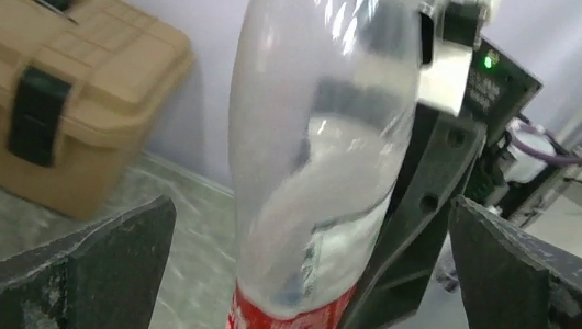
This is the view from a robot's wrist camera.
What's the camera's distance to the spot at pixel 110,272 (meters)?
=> It's 0.111 m away.
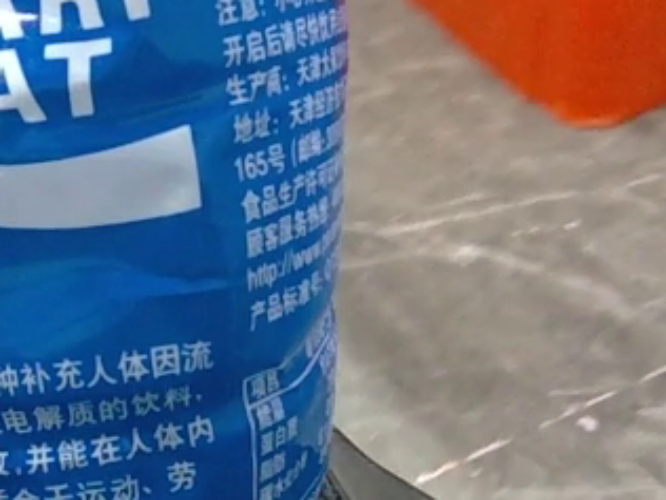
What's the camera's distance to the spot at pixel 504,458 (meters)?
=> It's 0.458 m away.
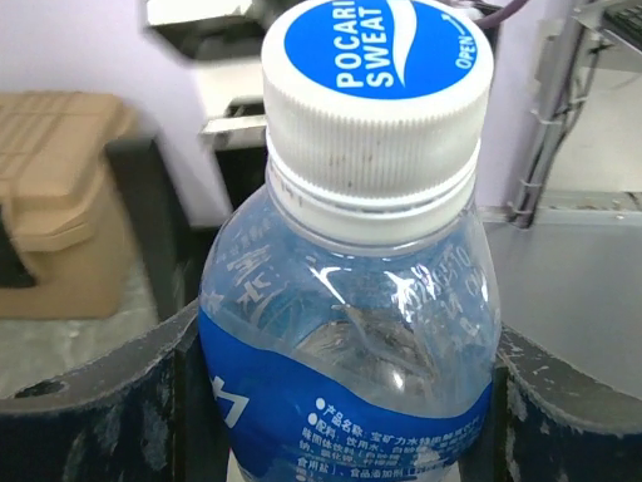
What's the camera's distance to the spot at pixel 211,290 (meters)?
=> It's 0.099 m away.
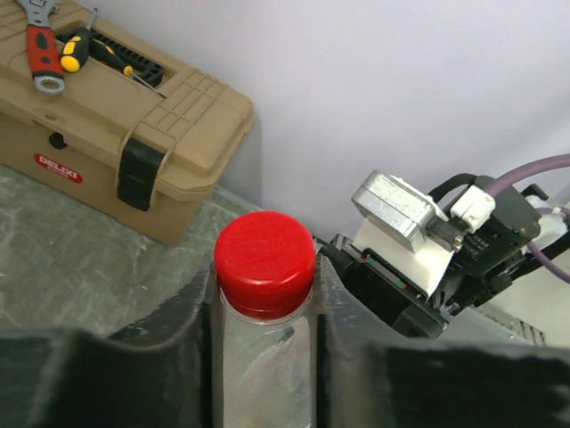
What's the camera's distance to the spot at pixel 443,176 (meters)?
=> It's 0.708 m away.
